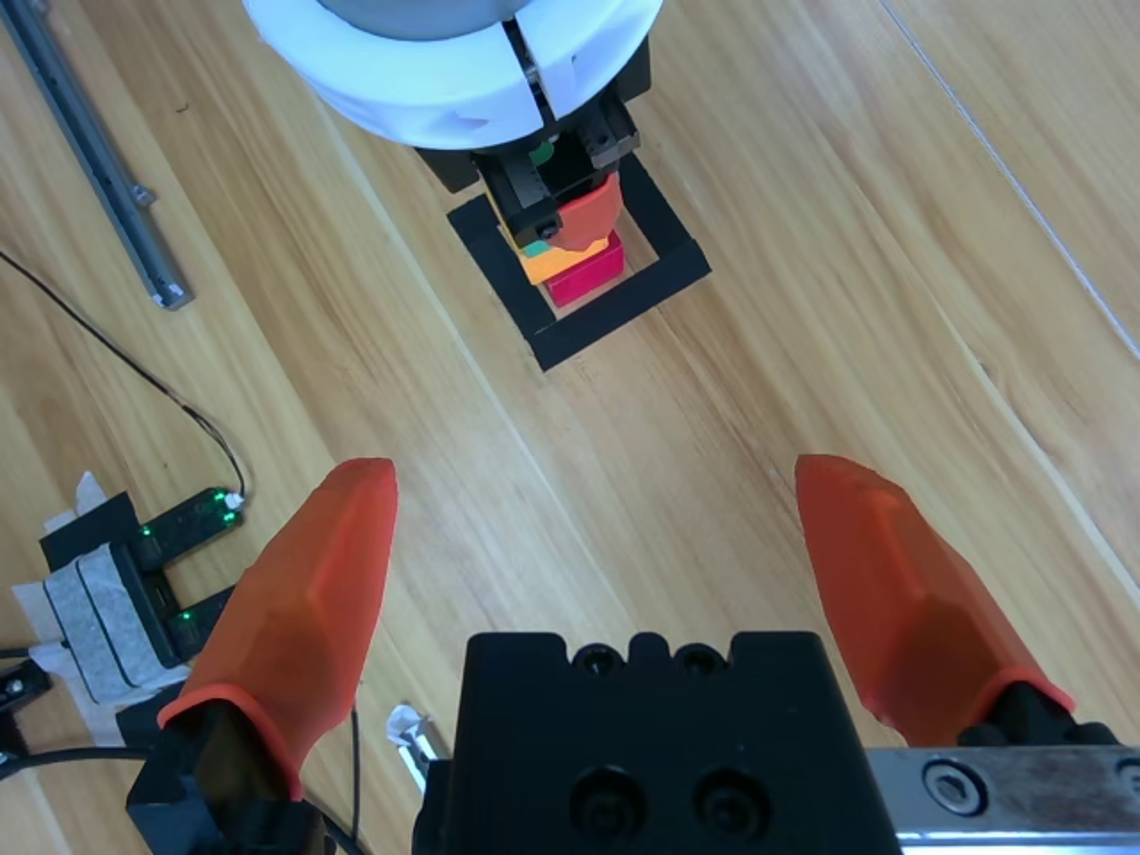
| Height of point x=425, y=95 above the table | 0.244 m |
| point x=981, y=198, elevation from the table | 0.000 m |
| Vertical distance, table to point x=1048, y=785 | 0.279 m |
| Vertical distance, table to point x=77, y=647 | 0.019 m |
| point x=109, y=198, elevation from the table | 0.015 m |
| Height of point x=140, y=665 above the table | 0.019 m |
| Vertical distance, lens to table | 0.358 m |
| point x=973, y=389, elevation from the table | 0.000 m |
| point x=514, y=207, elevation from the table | 0.179 m |
